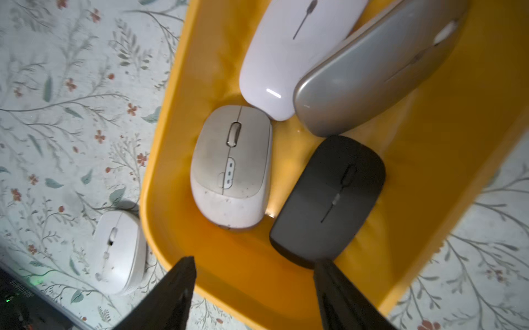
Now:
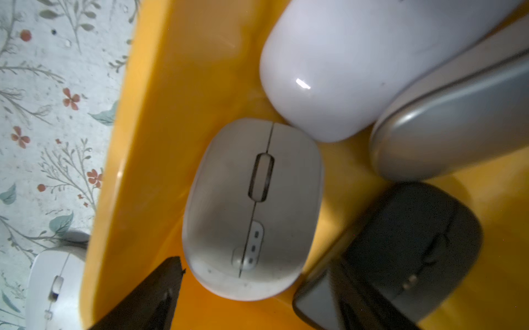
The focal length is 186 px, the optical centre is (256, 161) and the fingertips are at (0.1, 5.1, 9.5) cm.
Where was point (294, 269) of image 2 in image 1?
[257, 191]
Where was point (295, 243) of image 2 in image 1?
[255, 172]
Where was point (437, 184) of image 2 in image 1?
[352, 136]
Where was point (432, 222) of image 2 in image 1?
[345, 158]
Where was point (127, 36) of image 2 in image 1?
[165, 70]
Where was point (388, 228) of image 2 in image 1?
[317, 164]
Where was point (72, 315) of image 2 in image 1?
[121, 255]
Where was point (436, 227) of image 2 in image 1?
[348, 161]
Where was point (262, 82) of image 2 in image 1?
[240, 90]
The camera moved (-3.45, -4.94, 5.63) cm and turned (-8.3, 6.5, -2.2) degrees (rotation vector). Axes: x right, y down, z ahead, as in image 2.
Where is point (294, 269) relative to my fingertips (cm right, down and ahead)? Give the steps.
In image 1: (257, 191)
Lens distortion: small
With the camera's turn undone = (257, 191) rotated by (8.3, -6.5, 2.2) degrees = (235, 163)
Parallax in y = 163 - 269 = -106 px
Pixels from centre = 163 - 161 = 2 px
Depth = (focal length · move down - pixels from centre · move ahead) / parallax = (186 · (-4.94) - 2 · 5.63) / (-106) = (-918.84 - 11.26) / (-106) = -930.1 / (-106) = 8.8 cm
Right of the camera ≈ 1.8 cm
Down from the camera ≈ 4.8 cm
Offset = (right, down, depth) - fingertips = (1.8, 4.8, 8.8) - (0.1, 5.1, 9.5) = (1.7, -0.3, -0.7) cm
If I closed now, would that point be between the fingertips? yes
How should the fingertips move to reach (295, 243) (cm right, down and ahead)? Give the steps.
In image 1: (255, 172)
Lens distortion: small
With the camera's turn undone = (255, 172) rotated by (8.3, -6.5, 2.2) degrees = (234, 145)
Parallax in y = 145 - 243 = -98 px
Pixels from centre = 145 - 161 = -16 px
Depth = (focal length · move down - pixels from centre · move ahead) / parallax = (186 · (-4.94) - (-16) · 5.63) / (-98) = (-918.84 - (-90.08)) / (-98) = -828.76 / (-98) = 8.5 cm
Right of the camera ≈ 1.8 cm
Down from the camera ≈ 3.5 cm
Offset = (right, down, depth) - fingertips = (1.8, 3.5, 8.5) - (0.1, 5.1, 9.5) = (1.7, -1.6, -1.0) cm
If I closed now, would that point be between the fingertips? no
